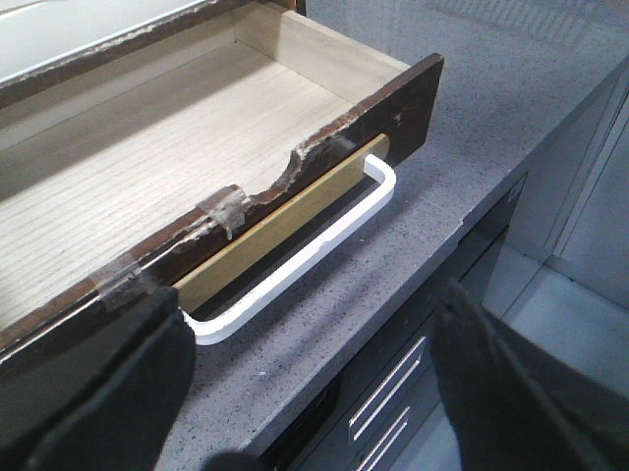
<question>What's the z-distance of the point at x=575, y=320 from the camera, in mm?</question>
<answer>1315 mm.</answer>
<question>How far is the point at x=460, y=78 from where the picture was taken, in mm?</question>
<answer>638 mm.</answer>
<question>If I'm looking through this camera, how far away is the point at x=203, y=26, in mm?</question>
<answer>435 mm.</answer>
<question>Determine whether the point at x=371, y=172 is positioned at a distance of less than 200 mm from the camera.</question>
<answer>Nope.</answer>
<question>Estimate how far from the lens the point at x=348, y=417 is. Answer in mm.</question>
<answer>512 mm.</answer>
<question>What's the distance from my viewpoint to the point at x=66, y=225, in mm?</question>
<answer>322 mm.</answer>
<question>I'd like the distance from the camera to the point at x=468, y=386. Answer in mm.</question>
<answer>95 mm.</answer>
